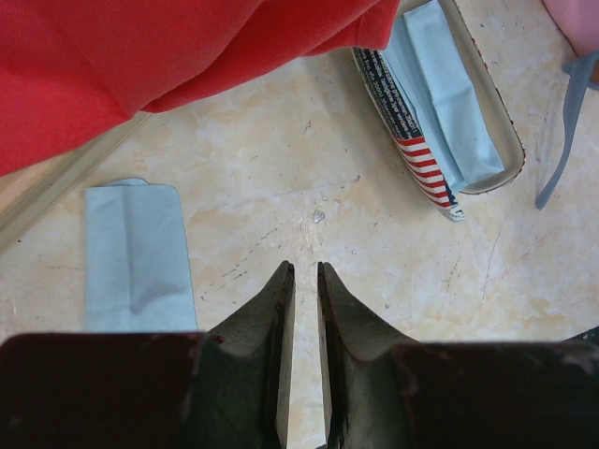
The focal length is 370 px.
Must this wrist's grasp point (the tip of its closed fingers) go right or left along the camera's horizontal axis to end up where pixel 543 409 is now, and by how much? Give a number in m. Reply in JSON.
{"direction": "right", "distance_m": 0.019}

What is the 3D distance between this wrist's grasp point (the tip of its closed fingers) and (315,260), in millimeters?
115

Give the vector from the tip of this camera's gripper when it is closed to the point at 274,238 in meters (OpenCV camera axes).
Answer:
(-0.021, -0.010, 0.104)

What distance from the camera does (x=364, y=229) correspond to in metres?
0.278

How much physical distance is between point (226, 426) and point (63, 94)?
0.170 meters

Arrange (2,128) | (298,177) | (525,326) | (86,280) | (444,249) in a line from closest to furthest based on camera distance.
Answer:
(2,128) < (86,280) < (298,177) < (444,249) < (525,326)

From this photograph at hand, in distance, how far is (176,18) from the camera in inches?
4.22

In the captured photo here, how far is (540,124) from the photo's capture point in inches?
13.63

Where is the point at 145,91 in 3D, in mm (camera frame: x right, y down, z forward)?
(-62, -53, 142)

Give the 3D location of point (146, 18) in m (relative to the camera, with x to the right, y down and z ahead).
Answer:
(-0.049, -0.064, 0.112)

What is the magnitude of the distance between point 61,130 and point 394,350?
0.179m

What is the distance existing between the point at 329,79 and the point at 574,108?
0.881ft

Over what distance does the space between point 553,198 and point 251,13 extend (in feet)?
1.181

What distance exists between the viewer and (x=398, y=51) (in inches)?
10.46

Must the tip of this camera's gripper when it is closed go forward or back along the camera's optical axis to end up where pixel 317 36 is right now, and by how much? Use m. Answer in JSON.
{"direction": "back", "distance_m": 0.046}

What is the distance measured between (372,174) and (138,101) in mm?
178

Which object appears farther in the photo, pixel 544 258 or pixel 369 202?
pixel 544 258

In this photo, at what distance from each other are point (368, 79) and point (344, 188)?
77 mm

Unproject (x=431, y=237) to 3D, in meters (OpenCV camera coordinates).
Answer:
(0.105, 0.010, 0.300)

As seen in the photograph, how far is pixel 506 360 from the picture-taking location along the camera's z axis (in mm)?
32

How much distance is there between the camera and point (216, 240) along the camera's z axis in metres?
0.240

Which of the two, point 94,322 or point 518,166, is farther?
point 518,166

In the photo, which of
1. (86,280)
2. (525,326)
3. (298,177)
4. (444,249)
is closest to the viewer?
(86,280)

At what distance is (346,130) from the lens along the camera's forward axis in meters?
0.274

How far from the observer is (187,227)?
0.766 feet

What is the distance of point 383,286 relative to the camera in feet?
0.928

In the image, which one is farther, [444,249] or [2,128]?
[444,249]
